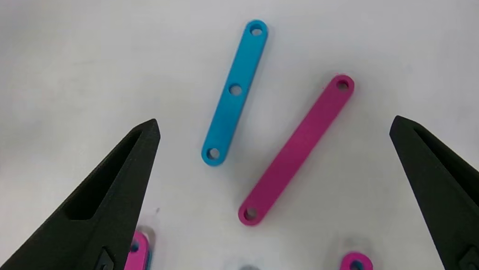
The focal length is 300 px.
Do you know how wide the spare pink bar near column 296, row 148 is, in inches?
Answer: 0.7 in
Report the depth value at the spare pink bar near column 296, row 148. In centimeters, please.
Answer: 20.9 cm
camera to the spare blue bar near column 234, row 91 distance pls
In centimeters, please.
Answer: 23.0 cm
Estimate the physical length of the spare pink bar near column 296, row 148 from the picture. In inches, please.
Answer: 5.0 in
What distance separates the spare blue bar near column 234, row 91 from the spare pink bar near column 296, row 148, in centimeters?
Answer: 6.5 cm
